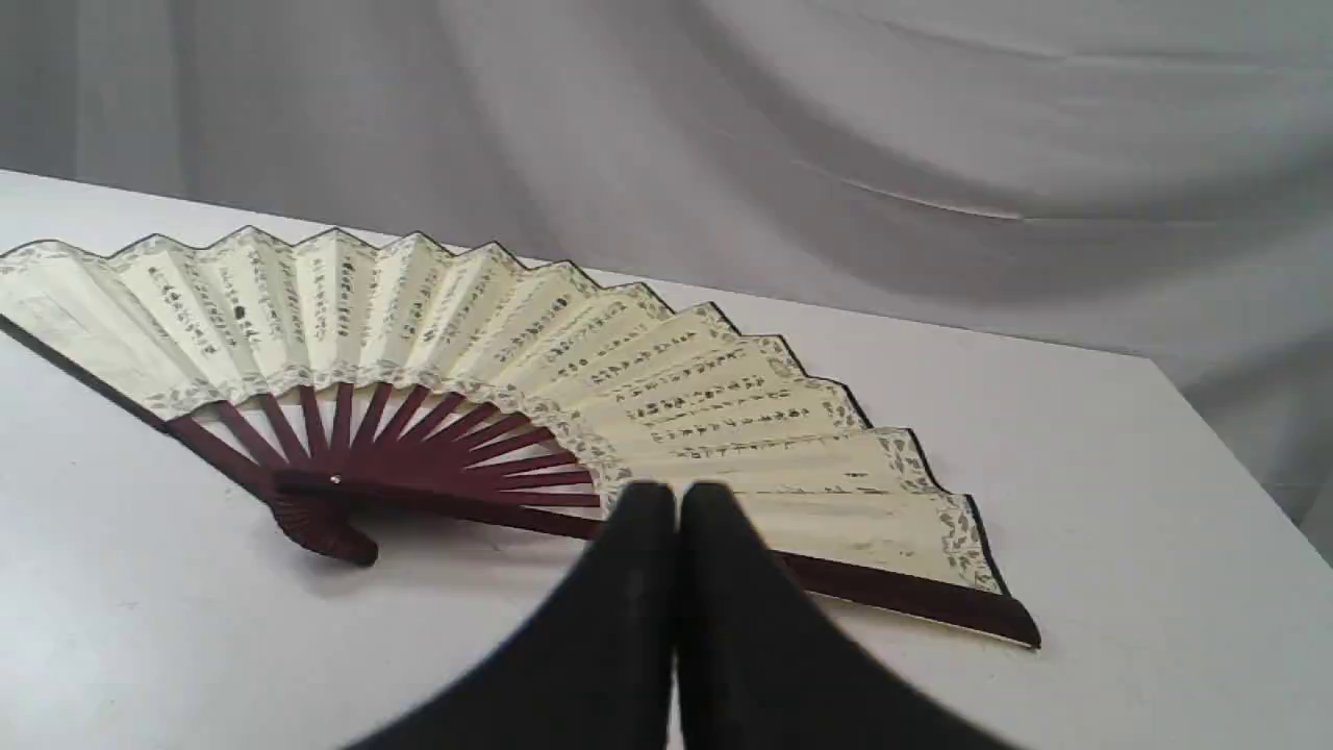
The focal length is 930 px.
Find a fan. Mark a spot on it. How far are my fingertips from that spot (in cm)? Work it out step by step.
Where the fingertips would meet: at (672, 547), depth ≈ 12.1 cm
Fan: at (413, 373), depth ≈ 51.3 cm
Ahead = object depth - fingertip depth = 51.3 - 12.1 = 39.2 cm
Right of the fingertips ≈ -14.1 cm
Down from the fingertips ≈ 0.0 cm
Distance = √(ahead² + right² + down²) = √(39.2² + (-14.1)² + 0.0²) = 41.7 cm
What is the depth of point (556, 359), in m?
0.55
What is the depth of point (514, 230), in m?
1.45
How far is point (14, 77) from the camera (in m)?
1.34
